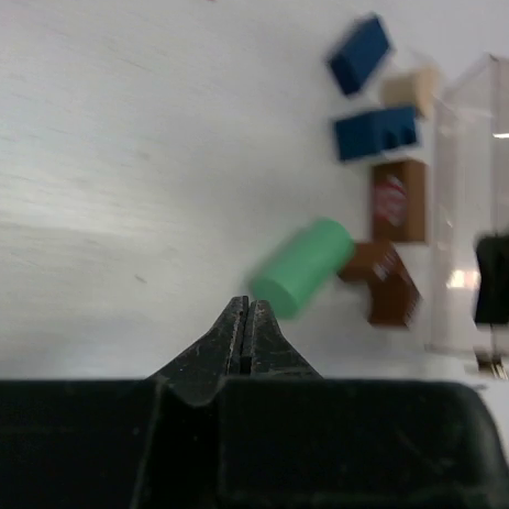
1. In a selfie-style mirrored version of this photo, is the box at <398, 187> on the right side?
No
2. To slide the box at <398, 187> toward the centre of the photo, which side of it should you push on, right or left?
Right
